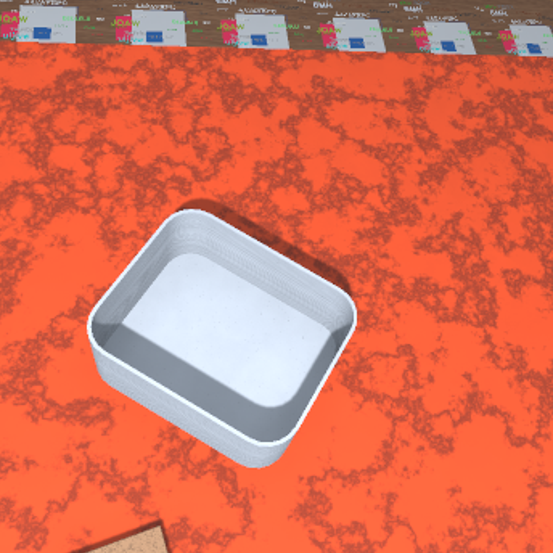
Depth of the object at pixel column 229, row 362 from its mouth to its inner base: 9.1 centimetres
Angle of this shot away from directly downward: 28°
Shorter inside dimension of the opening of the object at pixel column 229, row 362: 17.7 centimetres
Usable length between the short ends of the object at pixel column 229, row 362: 21.8 centimetres
